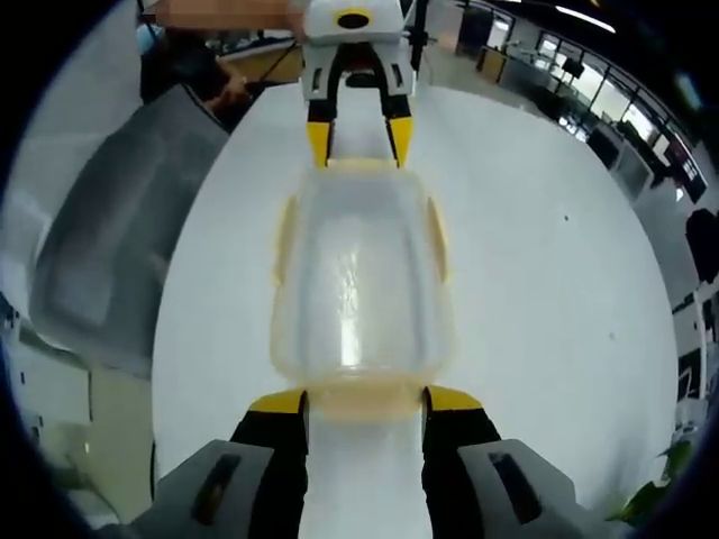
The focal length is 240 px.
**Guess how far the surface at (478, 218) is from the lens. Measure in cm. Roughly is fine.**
27 cm

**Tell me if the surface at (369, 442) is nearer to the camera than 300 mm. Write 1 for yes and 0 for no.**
1

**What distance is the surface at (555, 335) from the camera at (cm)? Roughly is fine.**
20 cm

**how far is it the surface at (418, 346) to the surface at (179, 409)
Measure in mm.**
247 mm

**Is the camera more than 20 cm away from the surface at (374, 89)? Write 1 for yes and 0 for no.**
1

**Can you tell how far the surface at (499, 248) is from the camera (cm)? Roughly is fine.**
25 cm

